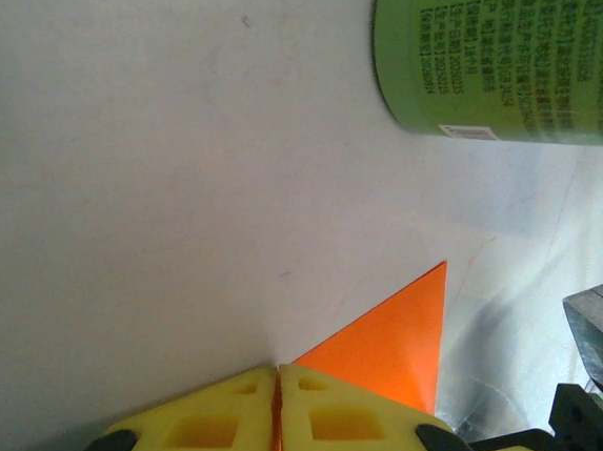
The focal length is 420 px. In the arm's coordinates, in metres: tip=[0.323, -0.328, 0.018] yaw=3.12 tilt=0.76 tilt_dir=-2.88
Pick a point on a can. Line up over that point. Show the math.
Can: at (482, 58)
Spot straight below the gripper: (273, 384)
Offset right in the image ≈ 0.028 m
Offset up in the image ≈ 0.068 m
Image right, in the arm's axes = (cos(yaw), sin(yaw)) = (cos(3.12), sin(3.12)) = (-1.000, 0.022)
Image up, in the arm's axes = (-sin(yaw), cos(yaw)) = (-0.022, -1.000)
Move = offset right * image right + offset up * image up = 0.028 * (-1.000, 0.022) + 0.068 * (-0.022, -1.000) = (-0.029, -0.067) m
New position = tip + move = (0.323, -0.328) + (-0.029, -0.067) = (0.294, -0.395) m
Distance to move = sqrt((-0.029)^2 + (-0.067)^2) = 0.073 m
Lined up before moving (within 0.02 m)? 0.073 >= 0.02, so no
